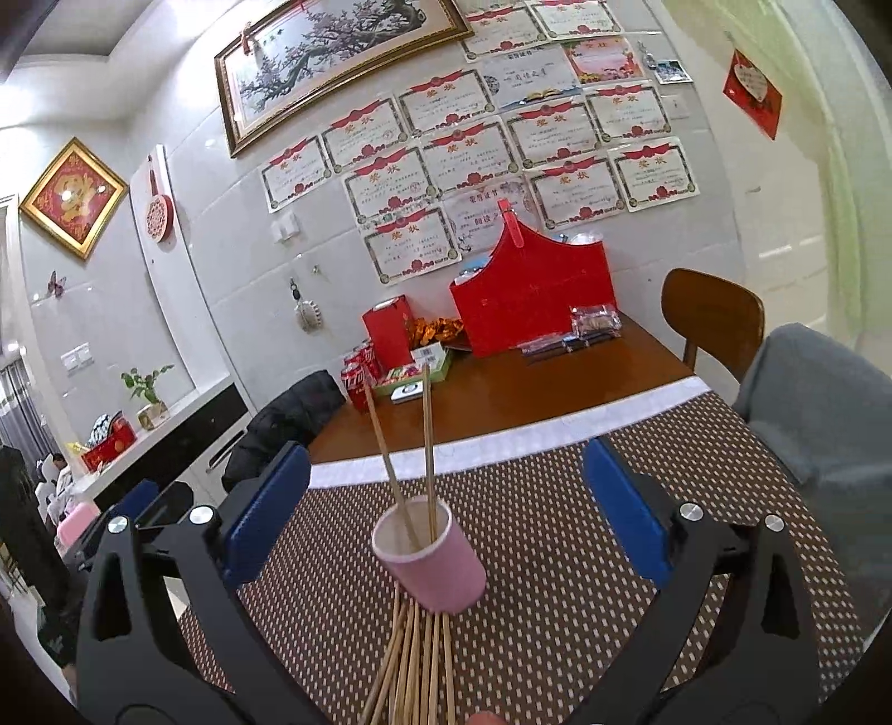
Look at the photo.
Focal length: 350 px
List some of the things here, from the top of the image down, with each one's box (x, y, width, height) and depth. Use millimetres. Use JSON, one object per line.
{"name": "red box", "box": [450, 200, 166, 156], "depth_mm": 816}
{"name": "brown wooden chair", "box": [661, 268, 103, 114], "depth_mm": 567}
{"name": "red box", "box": [362, 295, 52, 79], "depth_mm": 979}
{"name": "red soda can", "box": [341, 362, 27, 50], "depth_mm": 823}
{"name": "black jacket", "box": [222, 370, 123, 122], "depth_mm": 847}
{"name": "pink cup", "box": [371, 496, 115, 118], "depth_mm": 256}

